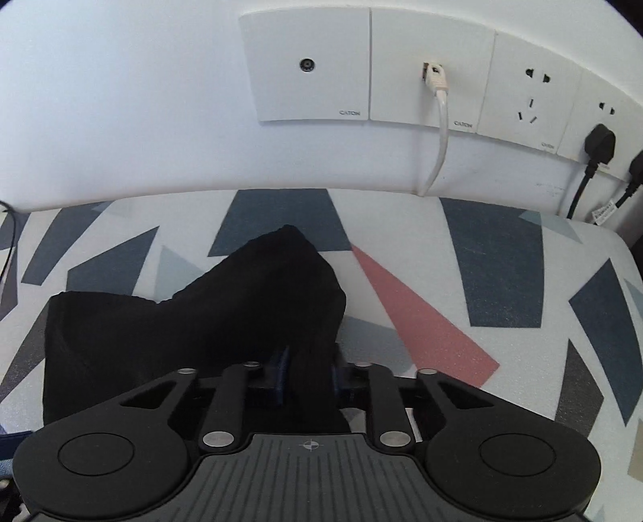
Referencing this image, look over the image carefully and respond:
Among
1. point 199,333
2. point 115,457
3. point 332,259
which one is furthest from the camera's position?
point 332,259

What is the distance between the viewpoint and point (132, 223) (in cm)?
25.0

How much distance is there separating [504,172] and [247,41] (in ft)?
0.742

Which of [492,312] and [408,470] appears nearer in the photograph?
[408,470]

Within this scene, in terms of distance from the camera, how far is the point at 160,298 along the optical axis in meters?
0.201

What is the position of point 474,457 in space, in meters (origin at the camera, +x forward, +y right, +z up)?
(0.047, 0.034, -0.036)

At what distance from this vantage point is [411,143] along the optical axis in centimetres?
20.9

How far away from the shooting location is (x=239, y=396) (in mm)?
75

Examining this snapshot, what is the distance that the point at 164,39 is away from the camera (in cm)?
15.8

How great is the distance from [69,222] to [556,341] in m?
0.478

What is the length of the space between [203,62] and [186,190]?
0.450 ft

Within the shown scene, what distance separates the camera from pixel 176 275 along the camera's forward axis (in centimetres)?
21.1

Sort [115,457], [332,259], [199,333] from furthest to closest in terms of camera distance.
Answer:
[332,259], [199,333], [115,457]

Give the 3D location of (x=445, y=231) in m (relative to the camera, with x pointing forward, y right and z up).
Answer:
(0.214, 0.106, 0.038)

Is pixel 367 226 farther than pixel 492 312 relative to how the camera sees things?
Yes

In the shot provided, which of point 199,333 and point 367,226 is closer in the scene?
point 199,333

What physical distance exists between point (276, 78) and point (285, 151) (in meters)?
0.067

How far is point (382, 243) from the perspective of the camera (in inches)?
8.34

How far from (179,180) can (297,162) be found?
12.4 centimetres

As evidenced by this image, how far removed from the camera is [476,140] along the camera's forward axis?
19.1 cm

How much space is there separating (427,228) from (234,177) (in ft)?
0.576

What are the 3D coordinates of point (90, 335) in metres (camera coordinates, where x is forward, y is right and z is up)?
(0.150, -0.133, -0.034)

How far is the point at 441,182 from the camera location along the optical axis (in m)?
0.230
